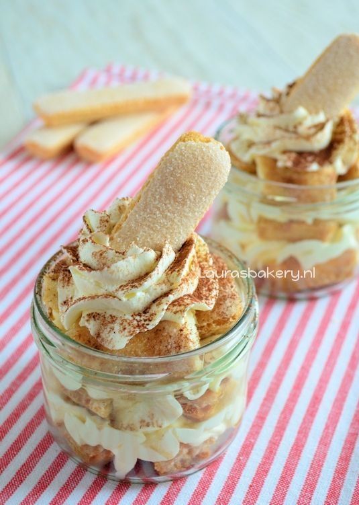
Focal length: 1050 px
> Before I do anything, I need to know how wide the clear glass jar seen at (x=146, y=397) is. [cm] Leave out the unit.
9.6
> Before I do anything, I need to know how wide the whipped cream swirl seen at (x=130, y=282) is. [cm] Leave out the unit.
6.1
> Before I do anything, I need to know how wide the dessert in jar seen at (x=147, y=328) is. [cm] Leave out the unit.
8.6
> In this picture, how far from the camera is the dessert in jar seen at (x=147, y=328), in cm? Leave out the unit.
39.3
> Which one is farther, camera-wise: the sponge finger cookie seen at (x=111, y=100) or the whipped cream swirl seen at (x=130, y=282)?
sponge finger cookie
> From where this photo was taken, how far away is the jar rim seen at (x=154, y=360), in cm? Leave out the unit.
38.6
